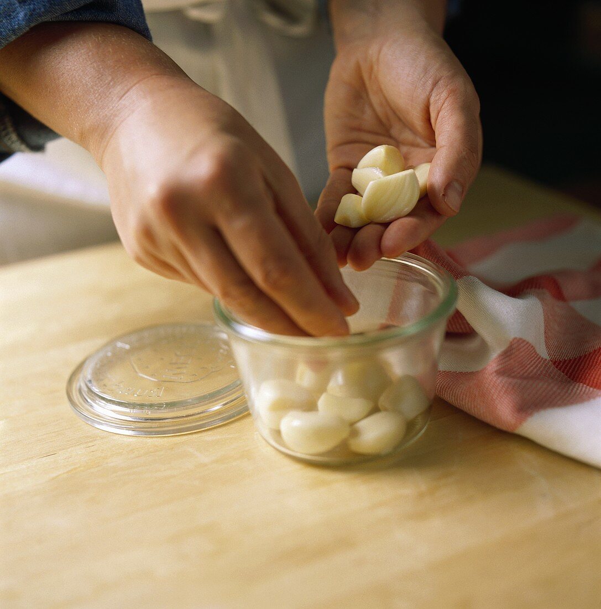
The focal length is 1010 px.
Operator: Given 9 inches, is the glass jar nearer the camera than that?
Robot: no
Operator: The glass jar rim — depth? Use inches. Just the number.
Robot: 16.6
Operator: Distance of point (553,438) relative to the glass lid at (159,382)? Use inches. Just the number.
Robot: 8.0
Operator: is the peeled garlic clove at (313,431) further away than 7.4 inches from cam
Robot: yes
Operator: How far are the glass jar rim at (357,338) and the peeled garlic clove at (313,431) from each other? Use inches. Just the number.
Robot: 1.9
